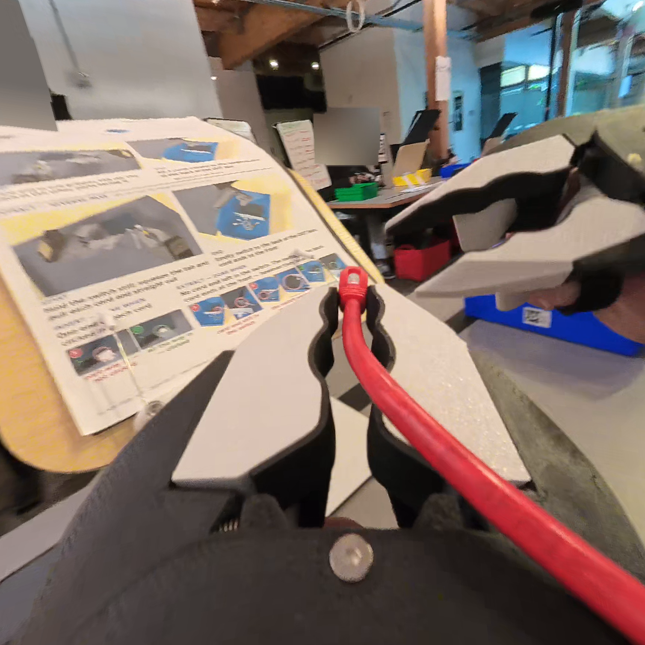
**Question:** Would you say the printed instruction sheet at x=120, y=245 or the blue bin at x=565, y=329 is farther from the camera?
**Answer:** Probably the blue bin.

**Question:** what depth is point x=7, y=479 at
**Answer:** Somewhere near 166.0 centimeters.

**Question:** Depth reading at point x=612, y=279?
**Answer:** About 14.3 centimeters from the camera.

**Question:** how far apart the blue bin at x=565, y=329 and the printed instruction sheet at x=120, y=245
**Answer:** Approximately 58.9 centimeters.

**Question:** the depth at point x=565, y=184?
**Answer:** Depth: 17.4 centimeters.

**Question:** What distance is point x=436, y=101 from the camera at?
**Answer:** Depth: 398.0 centimeters.

